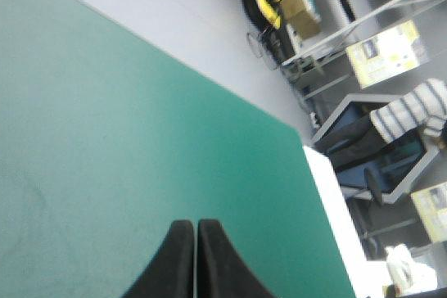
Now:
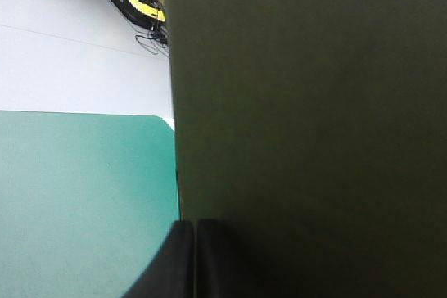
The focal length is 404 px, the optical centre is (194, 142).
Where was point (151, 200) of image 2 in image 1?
[289, 215]
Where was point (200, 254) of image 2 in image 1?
on the gripper
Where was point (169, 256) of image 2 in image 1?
on the gripper
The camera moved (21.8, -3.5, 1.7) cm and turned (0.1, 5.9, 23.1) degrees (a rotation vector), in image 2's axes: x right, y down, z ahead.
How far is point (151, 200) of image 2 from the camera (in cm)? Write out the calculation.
Match in image 1: (289, 215)
Lens distortion: small
Corrected for the turn = (289, 215) rotated by (-0.1, -5.9, -23.1) degrees = (268, 180)
Parallax in x = 268 - 151 = 117 px
Pixels from centre = 268 - 194 = 74 px
Depth = (focal length * move right - pixels from centre * move ahead) / parallax = (404 * 21.8 - 74 * 1.7) / 117 = (8807.2 - 125.8) / 117 = 8681.4 / 117 = 74.2 cm
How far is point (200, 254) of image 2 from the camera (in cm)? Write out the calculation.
Match in image 1: it moves with the camera, so can't triangulate
Estimated depth: about 9.9 cm
